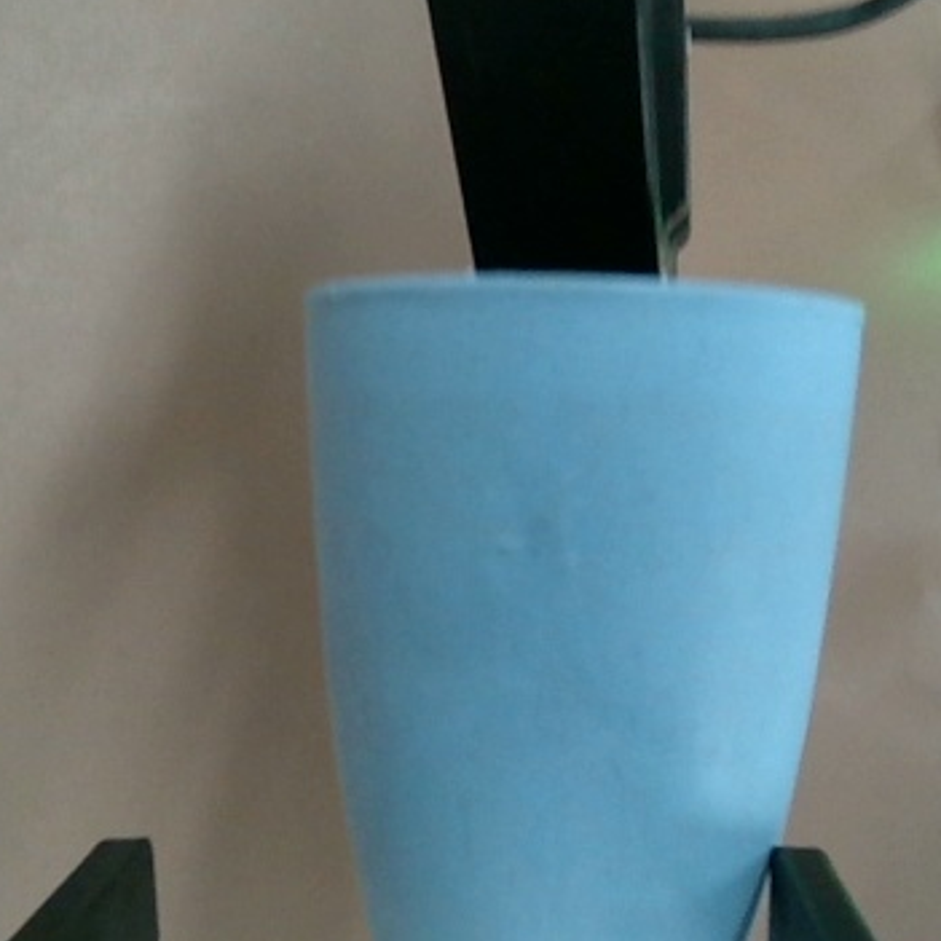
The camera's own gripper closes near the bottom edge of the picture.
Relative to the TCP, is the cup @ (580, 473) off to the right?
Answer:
yes
